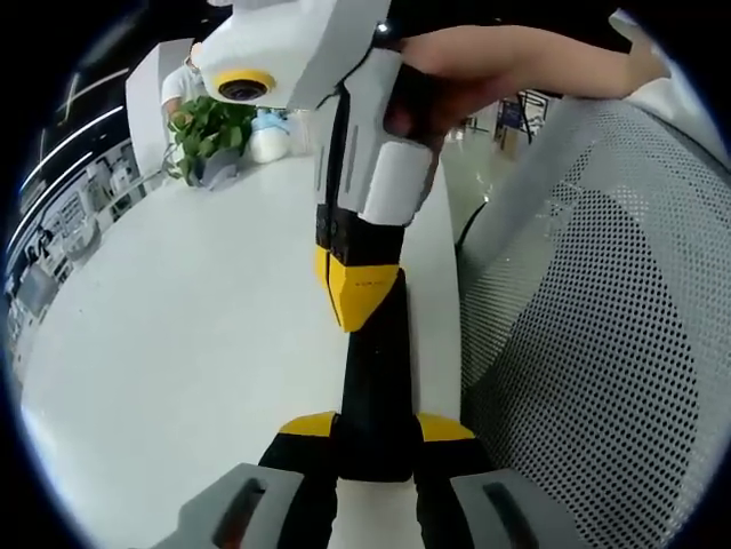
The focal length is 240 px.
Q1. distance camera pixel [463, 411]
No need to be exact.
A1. approximately 0.14 metres

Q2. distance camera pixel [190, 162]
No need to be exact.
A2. approximately 0.43 metres

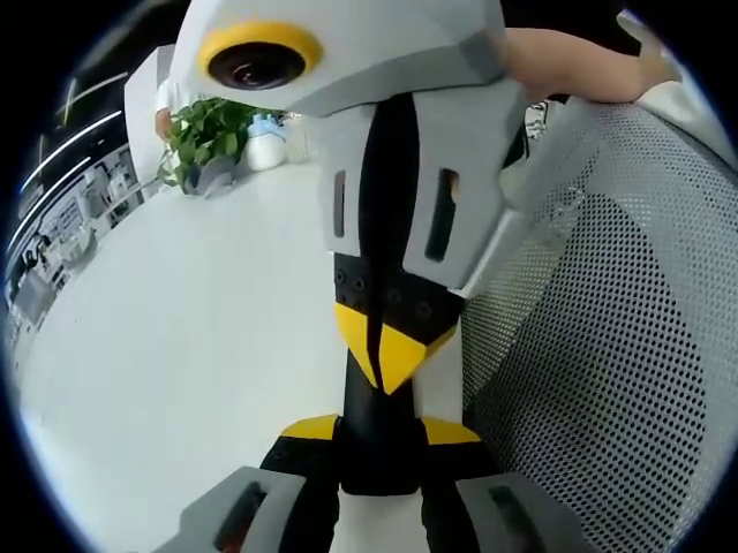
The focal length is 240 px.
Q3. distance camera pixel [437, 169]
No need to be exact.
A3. approximately 0.06 metres

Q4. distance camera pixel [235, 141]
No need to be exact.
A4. approximately 0.42 metres

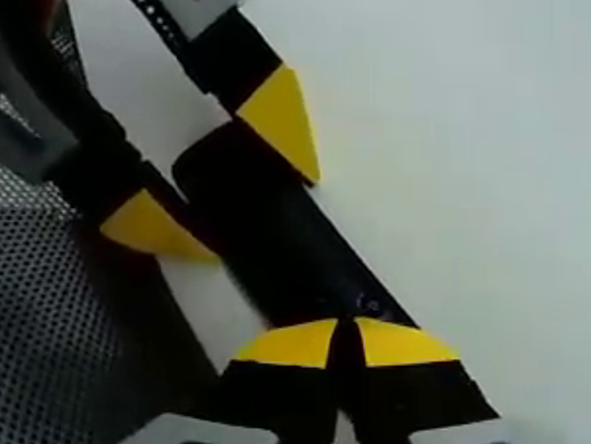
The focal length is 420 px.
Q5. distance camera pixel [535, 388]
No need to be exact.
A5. approximately 0.14 metres

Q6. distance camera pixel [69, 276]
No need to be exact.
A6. approximately 0.16 metres

